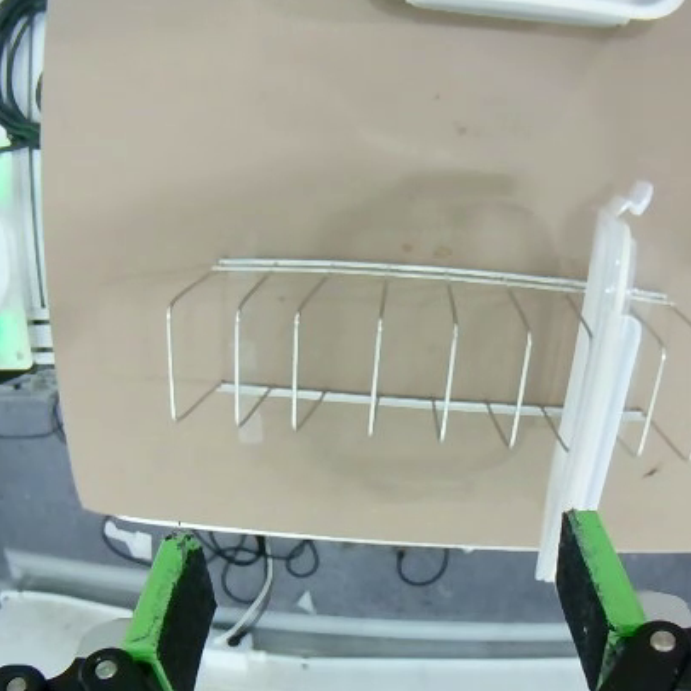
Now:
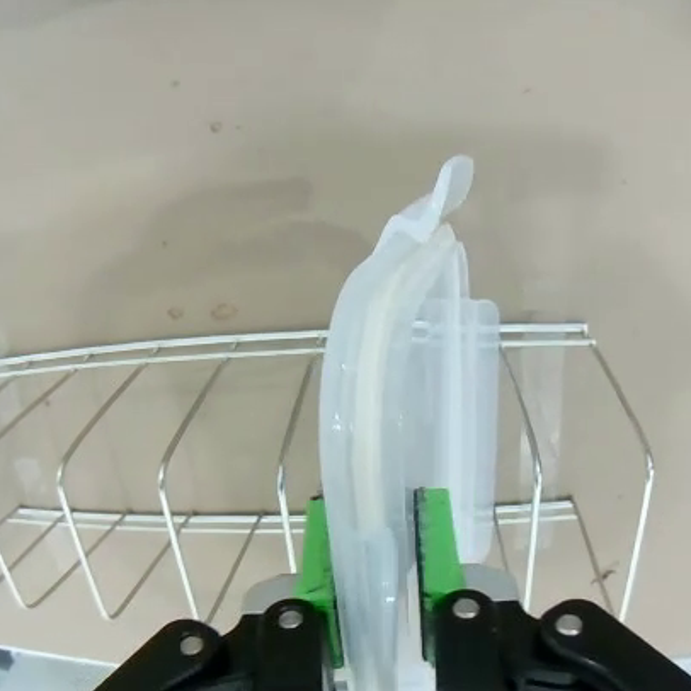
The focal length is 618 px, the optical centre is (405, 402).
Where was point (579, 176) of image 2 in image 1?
[672, 204]
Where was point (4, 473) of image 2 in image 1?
[214, 353]
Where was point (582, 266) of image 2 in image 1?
[667, 258]
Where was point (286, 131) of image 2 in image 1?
[505, 145]
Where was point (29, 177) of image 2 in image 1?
[303, 132]
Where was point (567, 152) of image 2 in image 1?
[667, 189]
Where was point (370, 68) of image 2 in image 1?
[561, 118]
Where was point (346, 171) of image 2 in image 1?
[539, 177]
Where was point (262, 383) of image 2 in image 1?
[459, 303]
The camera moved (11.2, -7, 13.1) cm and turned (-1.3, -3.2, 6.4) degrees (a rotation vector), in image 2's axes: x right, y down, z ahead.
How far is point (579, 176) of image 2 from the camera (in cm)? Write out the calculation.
In image 1: (672, 204)
Lens distortion: too large to triangulate
Depth by eye ~ 22.4 cm
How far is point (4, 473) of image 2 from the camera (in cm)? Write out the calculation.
In image 1: (214, 353)
Lens distortion: too large to triangulate
Depth by eye ~ 29.6 cm
